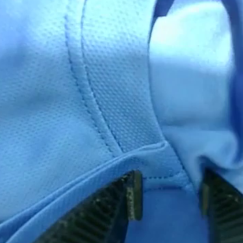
The segment joining the shirt at pixel (x=39, y=105) and point (x=224, y=234) has a length of 0.081 metres.
Measured from the camera, point (x=196, y=129) is 0.116 metres away.
Relative to the camera, the shirt at pixel (x=39, y=105) sits at a depth of 0.125 metres.
The distance between the lens and point (x=224, y=234) is 0.089 metres.
